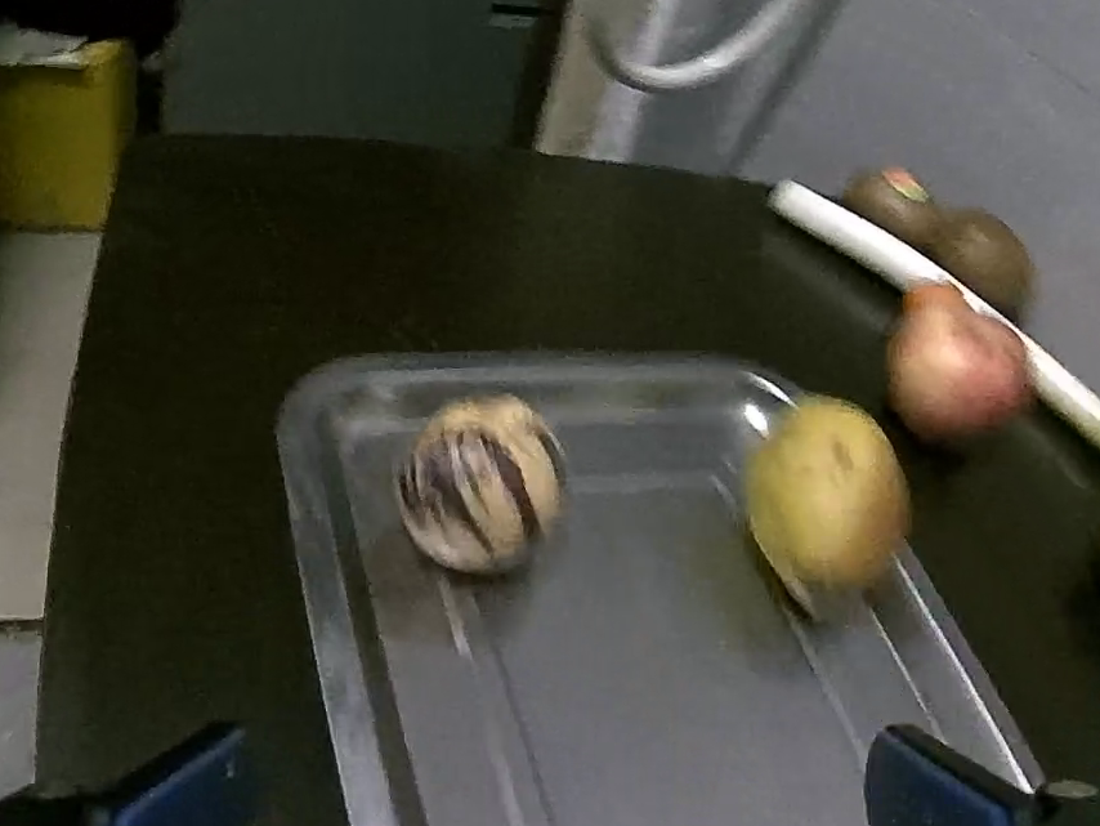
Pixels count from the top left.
Q: To pan the camera from the yellow-green pear-like fruit at 826,495 toward the striped cream-and-purple melon, which way should it turn, left or right?
A: left
Q: Which direction, right or left in the image, do you nudge the yellow-green pear-like fruit at 826,495 to move it farther from the striped cream-and-purple melon?
A: right
